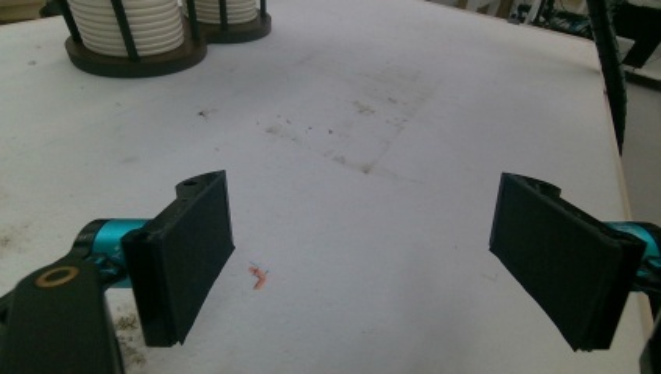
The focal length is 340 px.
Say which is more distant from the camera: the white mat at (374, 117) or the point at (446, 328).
The white mat at (374, 117).
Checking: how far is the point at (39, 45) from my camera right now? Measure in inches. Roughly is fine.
11 in.
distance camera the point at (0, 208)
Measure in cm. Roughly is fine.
15 cm.
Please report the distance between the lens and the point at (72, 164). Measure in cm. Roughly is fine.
18 cm.
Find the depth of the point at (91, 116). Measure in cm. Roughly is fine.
22 cm.
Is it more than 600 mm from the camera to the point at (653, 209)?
Yes.
